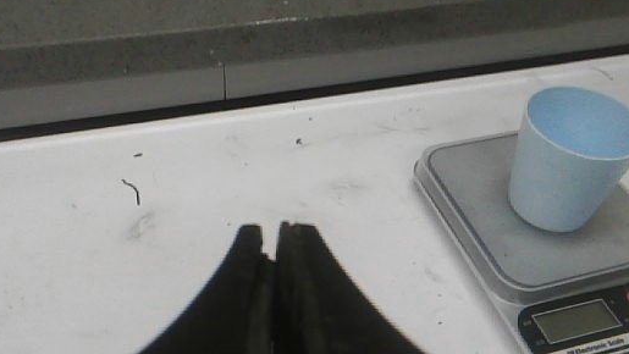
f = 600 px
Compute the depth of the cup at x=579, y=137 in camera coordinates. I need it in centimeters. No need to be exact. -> 42 cm
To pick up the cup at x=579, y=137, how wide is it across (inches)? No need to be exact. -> 3 in
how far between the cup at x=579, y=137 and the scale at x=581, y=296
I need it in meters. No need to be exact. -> 0.11 m
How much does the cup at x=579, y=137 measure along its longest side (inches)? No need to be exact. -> 4 in
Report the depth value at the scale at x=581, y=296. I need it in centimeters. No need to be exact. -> 41 cm
